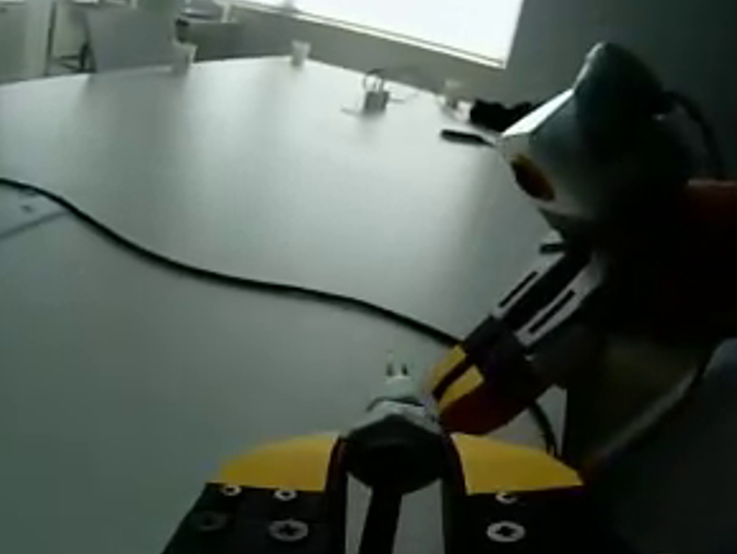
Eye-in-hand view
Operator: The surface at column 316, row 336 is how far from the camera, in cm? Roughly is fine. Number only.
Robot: 48
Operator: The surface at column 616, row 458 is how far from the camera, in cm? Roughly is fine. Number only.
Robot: 34
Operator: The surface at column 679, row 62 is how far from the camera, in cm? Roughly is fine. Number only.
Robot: 197
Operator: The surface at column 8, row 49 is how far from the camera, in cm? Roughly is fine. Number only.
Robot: 284
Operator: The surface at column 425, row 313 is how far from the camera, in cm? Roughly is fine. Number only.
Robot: 55
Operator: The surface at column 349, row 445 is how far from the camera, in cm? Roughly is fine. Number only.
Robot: 12
